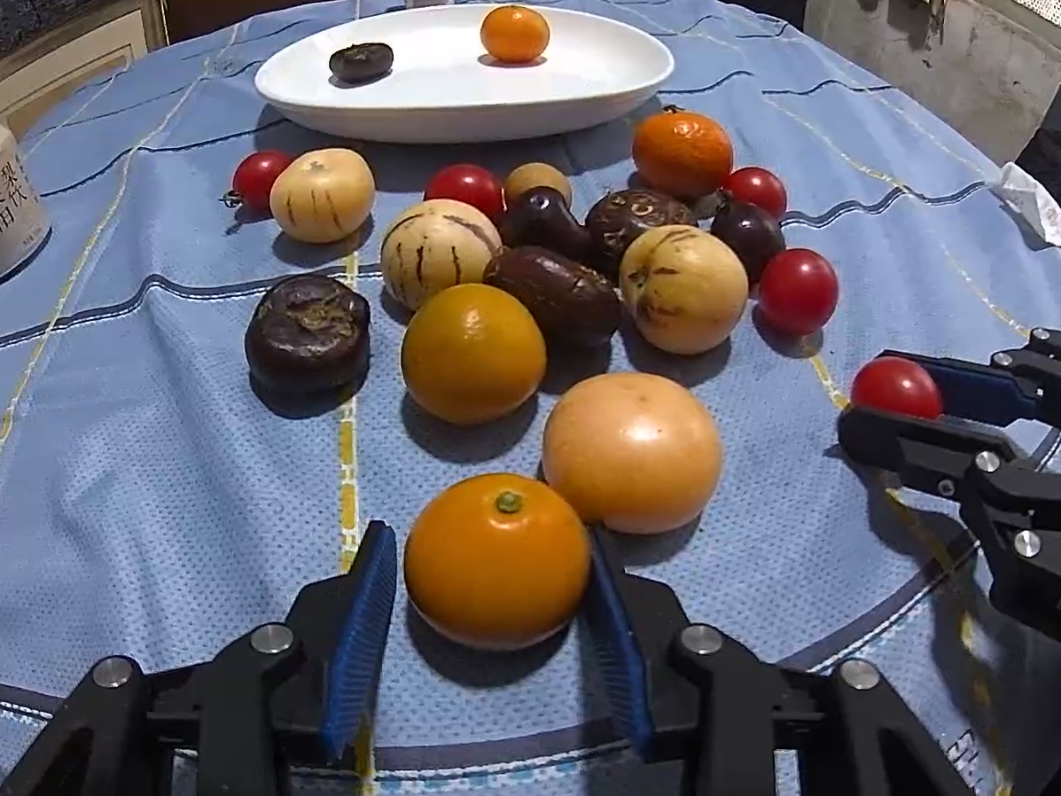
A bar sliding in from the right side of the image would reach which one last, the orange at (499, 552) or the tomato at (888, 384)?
the orange
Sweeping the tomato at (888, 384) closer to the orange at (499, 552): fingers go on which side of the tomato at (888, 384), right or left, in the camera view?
right
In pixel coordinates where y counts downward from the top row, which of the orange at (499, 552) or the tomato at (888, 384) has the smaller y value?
the tomato
